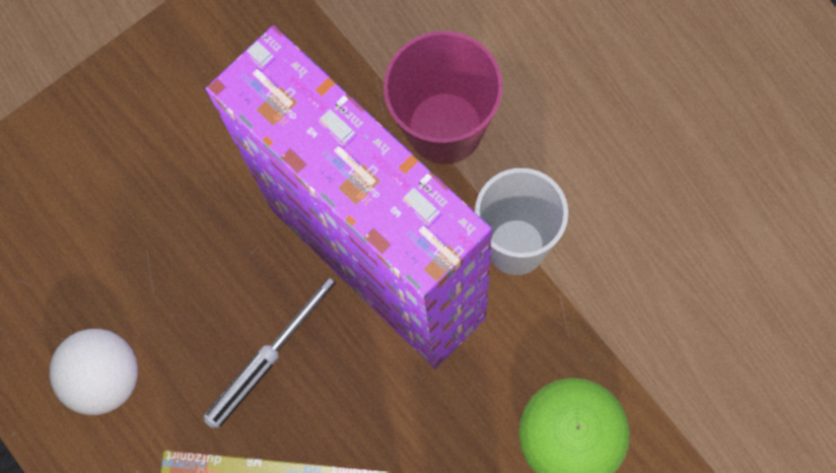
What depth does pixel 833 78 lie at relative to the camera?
1.07 m

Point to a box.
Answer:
[357, 196]

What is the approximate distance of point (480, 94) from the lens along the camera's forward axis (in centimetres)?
104.5

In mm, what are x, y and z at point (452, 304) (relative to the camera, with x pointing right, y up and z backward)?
(23, -45, -853)

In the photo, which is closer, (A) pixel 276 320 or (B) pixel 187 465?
(B) pixel 187 465

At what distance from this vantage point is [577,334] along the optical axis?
40.48 inches

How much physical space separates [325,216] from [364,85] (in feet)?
0.96

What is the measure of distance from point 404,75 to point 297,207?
17.5cm

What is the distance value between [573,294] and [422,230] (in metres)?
0.30

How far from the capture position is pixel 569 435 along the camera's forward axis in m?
0.93

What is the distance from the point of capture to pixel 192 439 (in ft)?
3.34

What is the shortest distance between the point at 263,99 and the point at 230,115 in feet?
0.09

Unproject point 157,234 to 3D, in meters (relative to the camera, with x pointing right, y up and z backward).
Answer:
(-0.216, 0.002, -1.063)

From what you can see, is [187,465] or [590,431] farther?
[590,431]

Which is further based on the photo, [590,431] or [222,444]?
[222,444]

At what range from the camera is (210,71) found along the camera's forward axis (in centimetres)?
109.8

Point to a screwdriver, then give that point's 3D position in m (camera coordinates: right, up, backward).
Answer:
(260, 364), at (-0.124, -0.101, -1.015)

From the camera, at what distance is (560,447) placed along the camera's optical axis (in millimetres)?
934

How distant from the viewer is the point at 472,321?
0.99 m
